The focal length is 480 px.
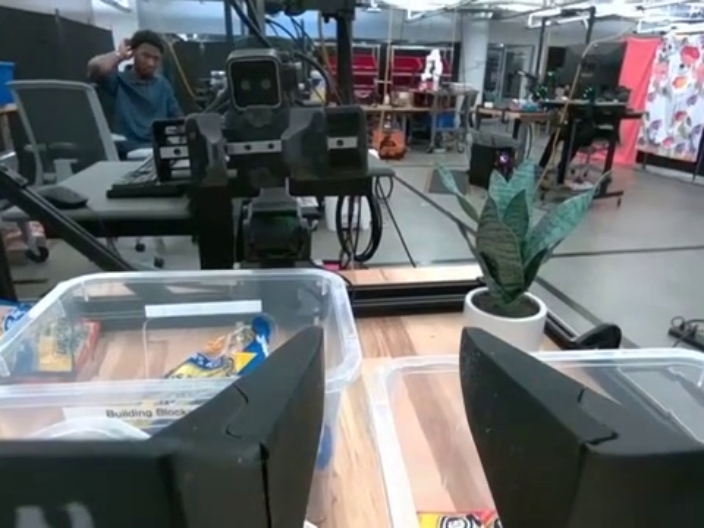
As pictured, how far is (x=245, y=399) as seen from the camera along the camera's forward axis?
0.069m

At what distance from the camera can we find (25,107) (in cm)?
225.8

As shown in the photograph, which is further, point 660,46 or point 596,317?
point 660,46

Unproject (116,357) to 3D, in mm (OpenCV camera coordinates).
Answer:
(-225, 89, 446)

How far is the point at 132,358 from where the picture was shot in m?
0.451

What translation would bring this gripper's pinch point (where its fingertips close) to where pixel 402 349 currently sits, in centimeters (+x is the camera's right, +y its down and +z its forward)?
(5.5, 9.1, 49.3)

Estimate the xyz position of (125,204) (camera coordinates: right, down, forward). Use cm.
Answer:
(-48.5, -12.7, 100.0)

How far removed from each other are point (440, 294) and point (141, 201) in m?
0.683

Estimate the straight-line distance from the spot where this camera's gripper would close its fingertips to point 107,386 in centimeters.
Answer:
24.2

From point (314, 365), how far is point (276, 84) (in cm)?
39.0

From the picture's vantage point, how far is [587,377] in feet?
1.085

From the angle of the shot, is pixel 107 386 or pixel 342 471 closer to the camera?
pixel 107 386

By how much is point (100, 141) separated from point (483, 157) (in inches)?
139.78

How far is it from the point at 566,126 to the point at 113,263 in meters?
4.717

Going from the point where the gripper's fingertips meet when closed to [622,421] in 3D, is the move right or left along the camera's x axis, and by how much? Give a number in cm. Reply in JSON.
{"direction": "right", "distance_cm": 2.7}

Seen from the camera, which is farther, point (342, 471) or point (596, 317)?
point (596, 317)

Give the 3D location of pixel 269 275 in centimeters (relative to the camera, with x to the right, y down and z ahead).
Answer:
(-7.9, 1.1, 44.7)

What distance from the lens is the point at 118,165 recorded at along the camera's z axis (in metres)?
1.430

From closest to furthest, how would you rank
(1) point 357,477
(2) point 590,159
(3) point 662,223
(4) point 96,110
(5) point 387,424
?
(5) point 387,424 < (1) point 357,477 < (4) point 96,110 < (3) point 662,223 < (2) point 590,159

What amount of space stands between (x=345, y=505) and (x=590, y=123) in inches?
188.53

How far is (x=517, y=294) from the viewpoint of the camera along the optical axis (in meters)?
0.544

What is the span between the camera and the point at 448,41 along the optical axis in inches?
199.55

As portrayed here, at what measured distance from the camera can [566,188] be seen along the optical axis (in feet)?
15.153

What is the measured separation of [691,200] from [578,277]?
2.949 m

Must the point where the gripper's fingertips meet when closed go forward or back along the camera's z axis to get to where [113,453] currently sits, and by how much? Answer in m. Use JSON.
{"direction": "back", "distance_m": 0.076}

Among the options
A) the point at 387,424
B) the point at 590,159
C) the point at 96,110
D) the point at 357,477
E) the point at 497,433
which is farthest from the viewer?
the point at 590,159

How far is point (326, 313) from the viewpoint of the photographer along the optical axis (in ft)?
1.435
